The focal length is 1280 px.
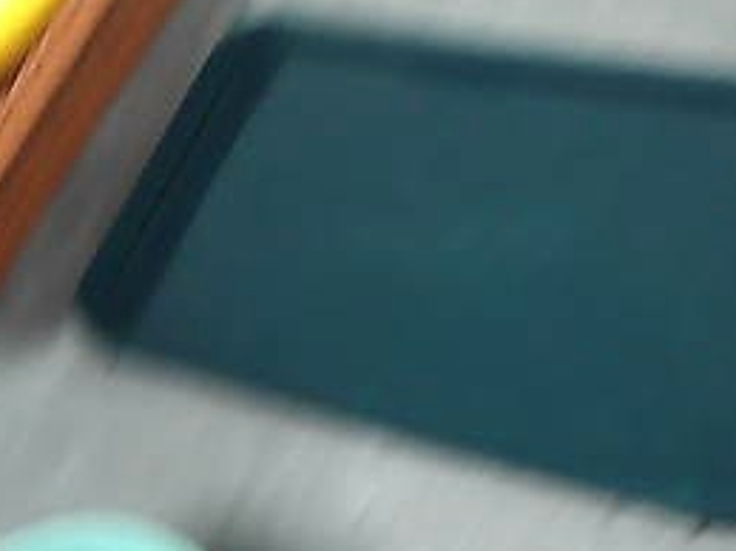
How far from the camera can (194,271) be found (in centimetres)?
47.3

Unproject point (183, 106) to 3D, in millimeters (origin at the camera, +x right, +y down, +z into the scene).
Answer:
(-73, -66, 519)

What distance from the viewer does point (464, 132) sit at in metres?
0.472

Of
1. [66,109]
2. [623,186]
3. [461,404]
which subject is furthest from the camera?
[66,109]

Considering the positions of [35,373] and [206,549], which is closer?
[206,549]

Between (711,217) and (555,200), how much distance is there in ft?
0.173

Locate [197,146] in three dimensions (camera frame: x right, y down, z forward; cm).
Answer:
(-6.6, -5.0, 50.7)

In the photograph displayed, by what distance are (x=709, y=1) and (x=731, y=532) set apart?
8.10 inches

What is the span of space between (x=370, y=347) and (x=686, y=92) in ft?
0.456

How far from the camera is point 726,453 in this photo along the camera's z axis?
0.374 m

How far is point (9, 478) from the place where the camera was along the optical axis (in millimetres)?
448

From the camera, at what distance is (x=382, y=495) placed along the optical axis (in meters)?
0.403

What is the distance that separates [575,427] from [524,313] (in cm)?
4.7

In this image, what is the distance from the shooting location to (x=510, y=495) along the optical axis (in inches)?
15.36

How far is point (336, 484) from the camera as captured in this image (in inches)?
16.15

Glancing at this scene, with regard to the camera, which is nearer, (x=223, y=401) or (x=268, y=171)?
(x=223, y=401)

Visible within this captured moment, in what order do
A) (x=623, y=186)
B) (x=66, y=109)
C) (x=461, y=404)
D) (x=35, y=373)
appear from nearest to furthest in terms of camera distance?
(x=461, y=404) → (x=623, y=186) → (x=35, y=373) → (x=66, y=109)

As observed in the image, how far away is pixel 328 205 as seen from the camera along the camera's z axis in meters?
0.472

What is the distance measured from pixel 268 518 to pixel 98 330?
10.6 centimetres

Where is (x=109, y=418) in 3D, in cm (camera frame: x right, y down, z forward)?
(-9.1, 5.1, 45.0)

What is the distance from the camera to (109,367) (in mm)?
463

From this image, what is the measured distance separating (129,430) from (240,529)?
61 mm

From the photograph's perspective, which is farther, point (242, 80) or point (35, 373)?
point (242, 80)
